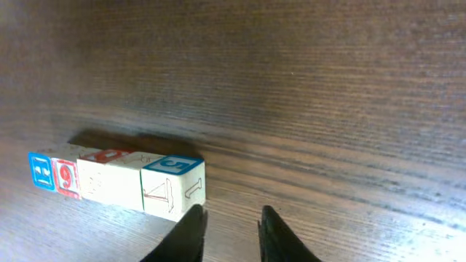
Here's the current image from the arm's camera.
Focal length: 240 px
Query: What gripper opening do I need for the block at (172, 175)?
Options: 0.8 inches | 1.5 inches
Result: 1.5 inches
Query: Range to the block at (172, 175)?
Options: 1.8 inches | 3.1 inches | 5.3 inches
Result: 5.3 inches
